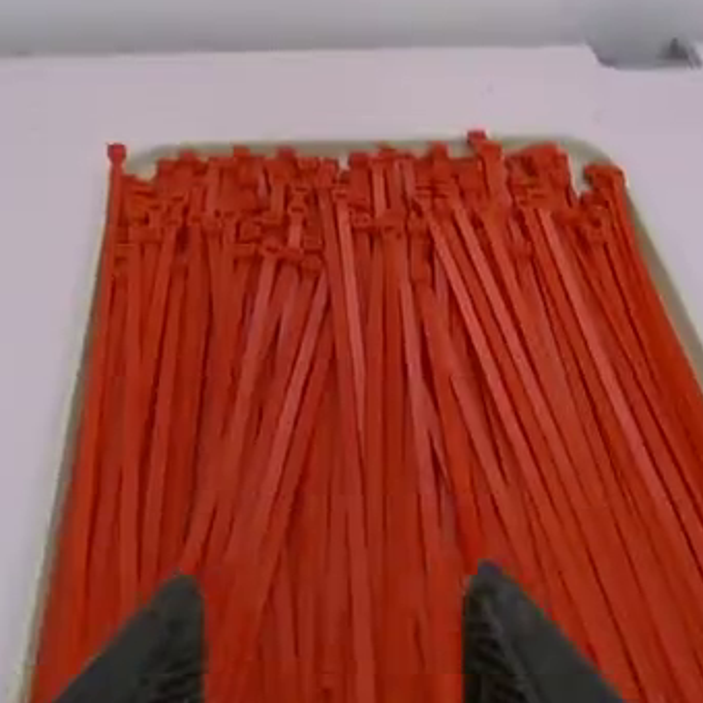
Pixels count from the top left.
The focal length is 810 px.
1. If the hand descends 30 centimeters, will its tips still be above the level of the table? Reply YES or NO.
NO.
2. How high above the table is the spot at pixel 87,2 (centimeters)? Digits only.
2.0
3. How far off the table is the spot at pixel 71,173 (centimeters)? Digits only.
0.0
